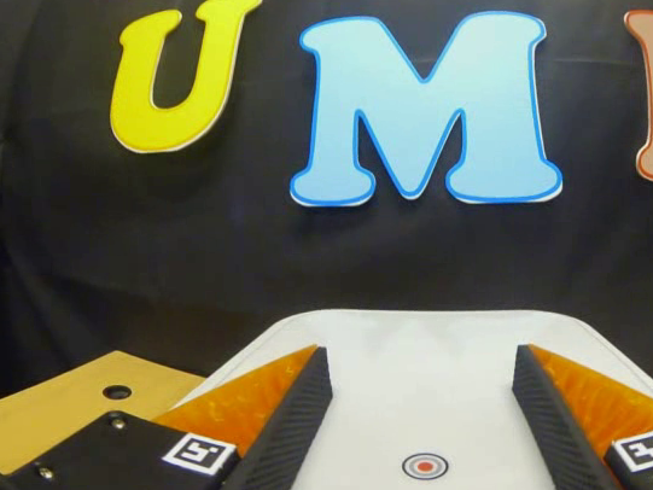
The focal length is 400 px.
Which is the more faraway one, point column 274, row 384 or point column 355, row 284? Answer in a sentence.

Of point column 274, row 384 and point column 355, row 284, the camera is farther from point column 355, row 284.

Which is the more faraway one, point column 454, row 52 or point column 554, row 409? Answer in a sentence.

Of point column 454, row 52 and point column 554, row 409, the camera is farther from point column 454, row 52.

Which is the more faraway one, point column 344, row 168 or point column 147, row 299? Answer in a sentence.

Of point column 344, row 168 and point column 147, row 299, the camera is farther from point column 147, row 299.

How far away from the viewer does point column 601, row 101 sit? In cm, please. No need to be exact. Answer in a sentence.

The estimated depth of point column 601, row 101 from the camera is 37 centimetres.

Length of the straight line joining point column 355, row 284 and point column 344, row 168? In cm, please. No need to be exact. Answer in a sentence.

Point column 355, row 284 and point column 344, row 168 sit about 17 centimetres from each other.

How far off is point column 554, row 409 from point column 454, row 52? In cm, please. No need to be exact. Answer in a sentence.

A string stretched from point column 454, row 52 to point column 554, row 409 would measure 46 centimetres.

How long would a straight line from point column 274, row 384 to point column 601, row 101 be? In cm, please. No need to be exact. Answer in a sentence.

Point column 274, row 384 and point column 601, row 101 sit about 51 centimetres from each other.

